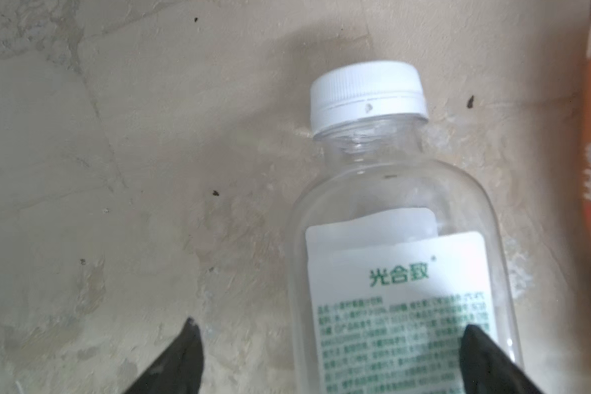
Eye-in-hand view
which direction should the robot hand go, and how much, to face the white-capped bottle straight on
Use mm.
The gripper is lined up with the white-capped bottle once it moves 15 mm right and 10 mm up.

Does the white cap lie closer than 88 mm to the tips of the claw?
yes

